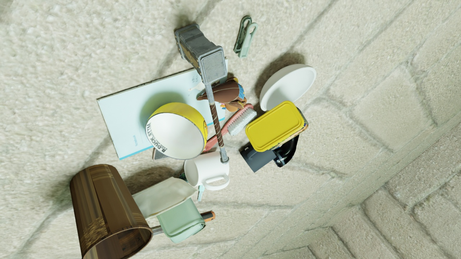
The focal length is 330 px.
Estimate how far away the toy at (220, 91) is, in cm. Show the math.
Endpoints: (197, 100), (237, 79)
Physical size ≈ 9.5 cm
Apparent size = √((237 − 197)² + (100 − 79)²) = 45 px
Depth = focal length × physical size / apparent size = 330 × 9.5 / 45 = 69.7 cm
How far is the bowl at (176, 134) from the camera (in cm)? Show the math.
Endpoints: (145, 131), (207, 131)
Physical size ≈ 11.9 cm
Apparent size = 207 − 145 = 62 px
Depth = focal length × physical size / apparent size = 330 × 11.9 / 62 = 63.3 cm
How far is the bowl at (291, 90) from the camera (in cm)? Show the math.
Endpoints: (259, 95), (316, 75)
Physical size ≈ 14.0 cm
Apparent size = √((316 − 259)² + (95 − 75)²) = 60 px
Depth = focal length × physical size / apparent size = 330 × 14.0 / 60 = 77.0 cm
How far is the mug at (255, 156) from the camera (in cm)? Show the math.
Endpoints: (249, 166), (272, 150)
Physical size ≈ 7.9 cm
Apparent size = √((272 − 249)² + (166 − 150)²) = 28 px
Depth = focal length × physical size / apparent size = 330 × 7.9 / 28 = 93.1 cm
